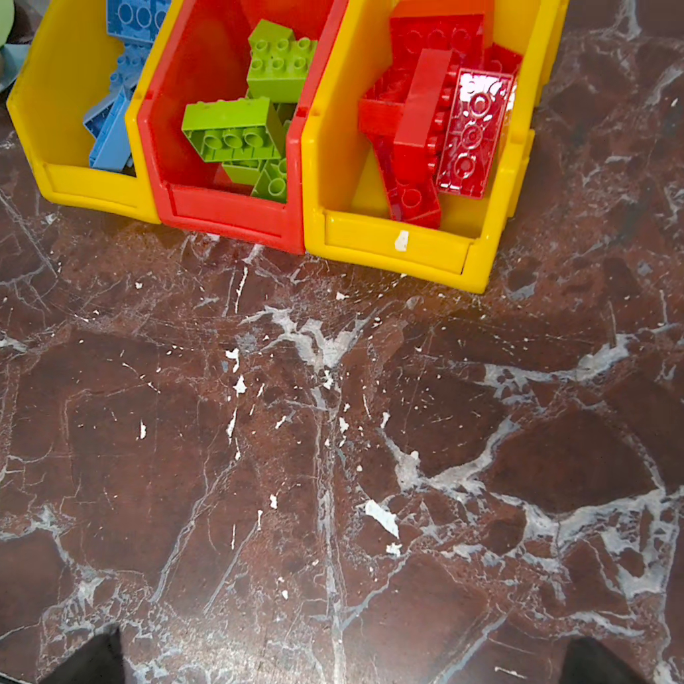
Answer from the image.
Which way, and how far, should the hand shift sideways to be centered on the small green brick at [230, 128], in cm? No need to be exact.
Left 7 centimeters
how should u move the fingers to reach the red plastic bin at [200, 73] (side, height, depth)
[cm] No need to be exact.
Left 9 centimeters; up 14 centimeters; forward 32 centimeters
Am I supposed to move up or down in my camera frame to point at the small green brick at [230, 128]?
Up
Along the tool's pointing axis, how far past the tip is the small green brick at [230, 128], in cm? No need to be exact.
29 centimeters
